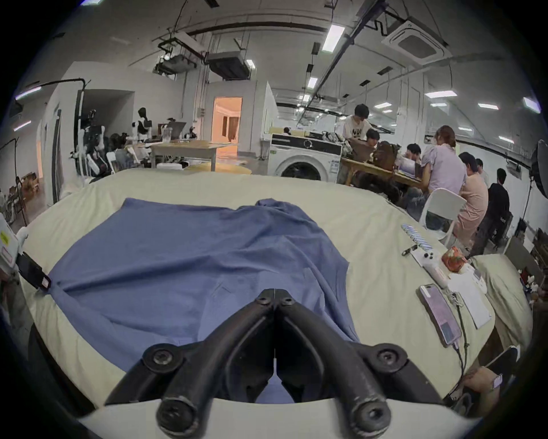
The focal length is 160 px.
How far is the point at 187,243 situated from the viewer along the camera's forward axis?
311mm

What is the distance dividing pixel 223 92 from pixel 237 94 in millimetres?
572

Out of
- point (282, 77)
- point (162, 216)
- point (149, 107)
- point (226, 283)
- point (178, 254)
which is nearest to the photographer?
point (226, 283)

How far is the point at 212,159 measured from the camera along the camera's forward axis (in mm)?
1216

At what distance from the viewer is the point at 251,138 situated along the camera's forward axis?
18.291 ft

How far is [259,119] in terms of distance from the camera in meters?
5.258

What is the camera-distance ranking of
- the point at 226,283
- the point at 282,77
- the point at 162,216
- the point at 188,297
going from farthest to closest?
the point at 282,77, the point at 162,216, the point at 226,283, the point at 188,297

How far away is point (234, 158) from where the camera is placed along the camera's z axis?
520.1cm

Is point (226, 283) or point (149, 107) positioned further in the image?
point (149, 107)

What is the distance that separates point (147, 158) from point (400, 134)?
7.974m

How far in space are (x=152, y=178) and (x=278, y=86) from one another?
8095mm

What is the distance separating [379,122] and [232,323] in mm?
9292

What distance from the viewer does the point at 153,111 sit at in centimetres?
332.7

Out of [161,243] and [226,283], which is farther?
[161,243]

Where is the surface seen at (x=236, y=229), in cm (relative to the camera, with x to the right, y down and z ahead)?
(-8.6, 2.3, 36.3)

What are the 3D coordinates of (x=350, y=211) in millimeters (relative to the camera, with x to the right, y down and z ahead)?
(306, -35, 602)

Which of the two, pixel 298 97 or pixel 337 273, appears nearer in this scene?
pixel 337 273

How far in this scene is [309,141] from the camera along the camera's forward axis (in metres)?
1.164

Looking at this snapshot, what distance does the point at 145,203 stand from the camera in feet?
1.421

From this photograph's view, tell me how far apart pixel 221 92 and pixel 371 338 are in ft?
23.244

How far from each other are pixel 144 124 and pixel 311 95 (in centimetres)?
711.7

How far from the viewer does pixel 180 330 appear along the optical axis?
0.160 meters

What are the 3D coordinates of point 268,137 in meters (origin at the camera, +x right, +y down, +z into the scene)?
(-0.210, -3.261, 5.915)
